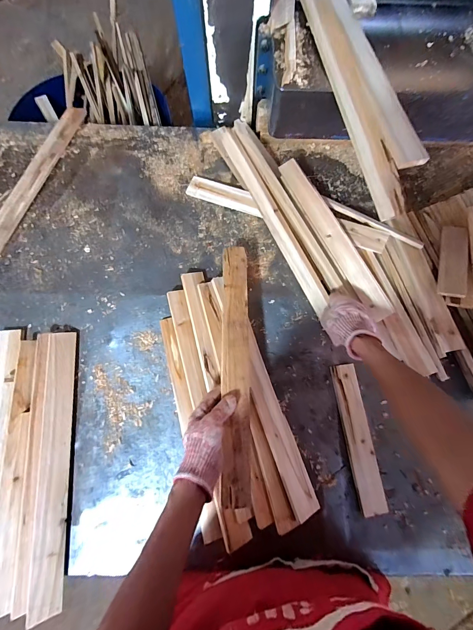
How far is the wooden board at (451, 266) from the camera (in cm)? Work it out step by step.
Endpoints: (454, 226), (451, 297)
True size ≈ 15.3 cm
Size in pixels = sqrt((454 - 451)^2 + (297 - 226)^2) = 71 px
Focal length ≈ 300 px
Depth = focal length * true size / size in pixels = 300 * 15.3 / 71 = 64.6 cm
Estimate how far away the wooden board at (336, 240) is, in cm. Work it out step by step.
Endpoints: (284, 163), (386, 317)
True size ≈ 41.1 cm
Size in pixels = sqrt((386 - 284)^2 + (317 - 163)^2) = 185 px
Depth = focal length * true size / size in pixels = 300 * 41.1 / 185 = 66.6 cm
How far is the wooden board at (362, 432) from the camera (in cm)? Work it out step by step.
Endpoints: (340, 364), (376, 516)
True size ≈ 31.1 cm
Size in pixels = sqrt((376 - 340)^2 + (516 - 364)^2) = 156 px
Depth = focal length * true size / size in pixels = 300 * 31.1 / 156 = 59.8 cm
